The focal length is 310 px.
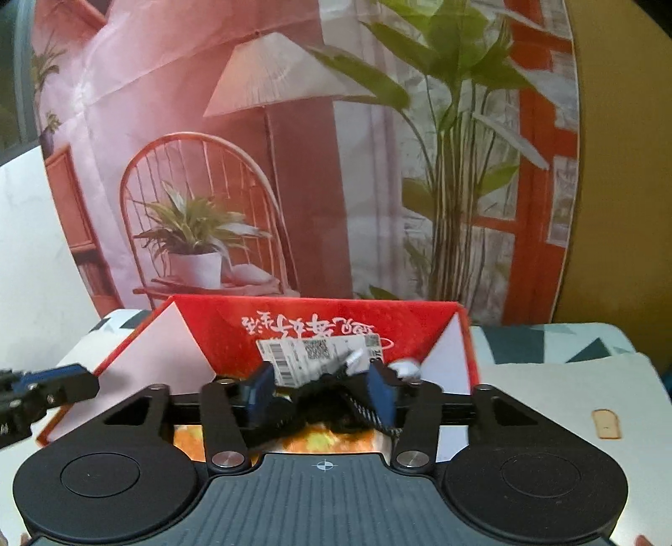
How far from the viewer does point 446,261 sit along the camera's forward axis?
543mm

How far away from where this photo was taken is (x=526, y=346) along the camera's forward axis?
0.399 metres

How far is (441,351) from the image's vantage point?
10.85 inches

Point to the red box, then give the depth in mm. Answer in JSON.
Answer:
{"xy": [319, 324], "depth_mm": 319}

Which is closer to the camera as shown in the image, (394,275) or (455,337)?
(455,337)

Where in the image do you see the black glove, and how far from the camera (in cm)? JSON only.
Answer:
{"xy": [332, 410], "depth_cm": 29.1}

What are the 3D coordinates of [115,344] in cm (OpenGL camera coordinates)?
(-37.2, -9.0, -46.2)

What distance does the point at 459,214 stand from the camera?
19.35 inches

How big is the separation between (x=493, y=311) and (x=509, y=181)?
257 mm

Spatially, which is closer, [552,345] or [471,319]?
[552,345]

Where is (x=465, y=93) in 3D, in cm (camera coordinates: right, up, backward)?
(21.9, 31.1, -38.0)

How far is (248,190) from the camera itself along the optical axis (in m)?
0.563

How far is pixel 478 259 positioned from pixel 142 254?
30.73 inches

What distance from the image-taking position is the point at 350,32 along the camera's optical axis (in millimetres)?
367

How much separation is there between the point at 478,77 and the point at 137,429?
552 millimetres

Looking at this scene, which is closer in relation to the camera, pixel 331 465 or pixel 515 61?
pixel 331 465

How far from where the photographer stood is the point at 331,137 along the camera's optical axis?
477mm

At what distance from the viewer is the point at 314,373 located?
1.154ft

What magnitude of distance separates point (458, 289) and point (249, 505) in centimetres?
58.7
